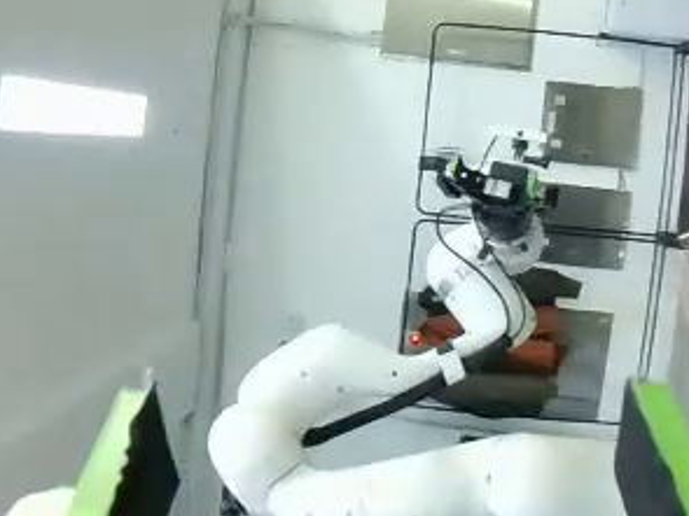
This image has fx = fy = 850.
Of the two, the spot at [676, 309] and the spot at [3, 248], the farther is the spot at [676, 309].
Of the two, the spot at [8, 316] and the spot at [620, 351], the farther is the spot at [620, 351].
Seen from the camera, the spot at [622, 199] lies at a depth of 4.41 m.
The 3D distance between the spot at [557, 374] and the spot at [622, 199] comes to 1.01 m.
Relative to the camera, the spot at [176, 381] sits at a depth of 4.25 m.
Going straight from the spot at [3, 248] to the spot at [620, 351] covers 3.21 m.
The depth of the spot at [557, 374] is 4.39 m.
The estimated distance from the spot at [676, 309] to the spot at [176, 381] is 2.67 m.
